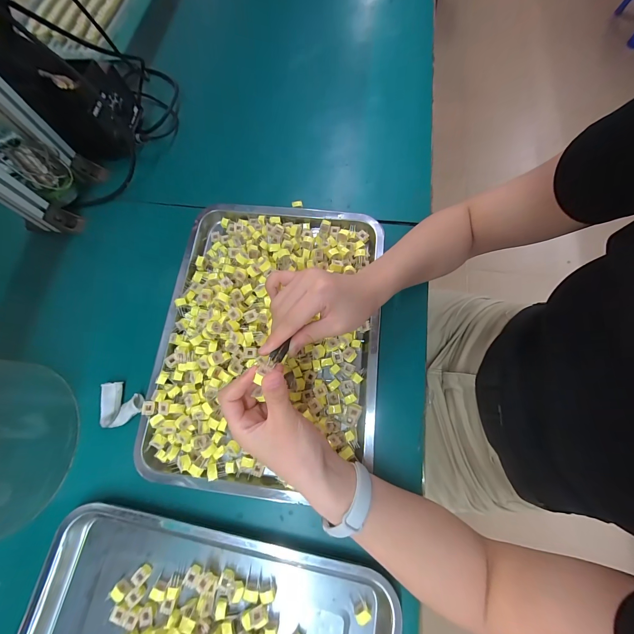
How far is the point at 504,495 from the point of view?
0.442 metres

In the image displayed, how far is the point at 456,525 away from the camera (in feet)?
1.005

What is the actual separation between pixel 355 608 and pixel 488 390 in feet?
1.028

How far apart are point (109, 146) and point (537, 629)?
816 mm

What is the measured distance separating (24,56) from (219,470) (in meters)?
0.643

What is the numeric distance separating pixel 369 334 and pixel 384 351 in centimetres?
3.3

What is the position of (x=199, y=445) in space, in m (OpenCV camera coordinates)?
(-0.144, 0.157, 0.351)

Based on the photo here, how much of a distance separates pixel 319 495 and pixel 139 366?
24.12 inches

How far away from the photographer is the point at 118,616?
0.311 m

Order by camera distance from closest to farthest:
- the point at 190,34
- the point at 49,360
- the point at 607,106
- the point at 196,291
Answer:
the point at 196,291 < the point at 49,360 < the point at 190,34 < the point at 607,106

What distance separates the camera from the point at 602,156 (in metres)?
0.255

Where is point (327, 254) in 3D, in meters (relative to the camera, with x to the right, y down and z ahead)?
(0.015, -0.090, 0.411)

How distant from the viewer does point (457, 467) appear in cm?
48.0

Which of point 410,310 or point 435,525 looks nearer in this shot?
point 435,525

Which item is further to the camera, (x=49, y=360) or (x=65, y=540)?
(x=49, y=360)

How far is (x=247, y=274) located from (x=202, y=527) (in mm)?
306

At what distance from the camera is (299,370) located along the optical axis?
14.94 inches

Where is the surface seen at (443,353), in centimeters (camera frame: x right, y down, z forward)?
(23.6, 6.9, 53.4)

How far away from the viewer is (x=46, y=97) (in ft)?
1.415

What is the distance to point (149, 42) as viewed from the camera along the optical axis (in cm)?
81.2

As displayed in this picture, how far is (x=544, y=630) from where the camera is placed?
23.0 cm

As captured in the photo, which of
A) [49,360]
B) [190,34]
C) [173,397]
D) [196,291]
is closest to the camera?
[173,397]
